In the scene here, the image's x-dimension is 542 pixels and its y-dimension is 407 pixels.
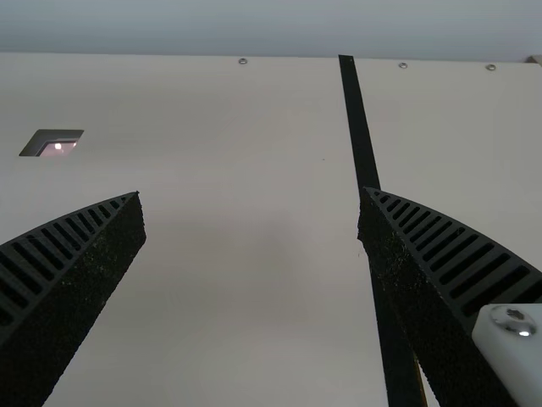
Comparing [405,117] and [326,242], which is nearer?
[326,242]

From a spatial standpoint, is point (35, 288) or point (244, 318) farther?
point (244, 318)

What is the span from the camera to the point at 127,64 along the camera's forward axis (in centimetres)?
53.5

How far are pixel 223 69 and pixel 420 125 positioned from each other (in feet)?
1.01

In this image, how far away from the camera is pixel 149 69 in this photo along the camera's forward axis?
52.4cm

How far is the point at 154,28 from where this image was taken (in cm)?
56.0

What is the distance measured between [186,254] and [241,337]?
96 mm

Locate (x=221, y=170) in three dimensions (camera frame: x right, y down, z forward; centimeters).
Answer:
(-5.9, -3.9, 38.9)

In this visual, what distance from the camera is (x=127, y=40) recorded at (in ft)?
1.89

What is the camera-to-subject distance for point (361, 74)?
0.52 m

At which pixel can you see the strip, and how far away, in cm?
[360, 144], 41.8 cm

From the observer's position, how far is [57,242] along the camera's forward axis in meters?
0.09

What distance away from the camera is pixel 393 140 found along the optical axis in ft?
1.39

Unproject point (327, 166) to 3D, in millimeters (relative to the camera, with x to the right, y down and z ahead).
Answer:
(66, -43, 395)

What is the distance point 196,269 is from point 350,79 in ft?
1.22

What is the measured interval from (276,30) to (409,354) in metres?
0.52

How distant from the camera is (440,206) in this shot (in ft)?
1.18

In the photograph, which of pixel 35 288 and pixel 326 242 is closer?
pixel 35 288
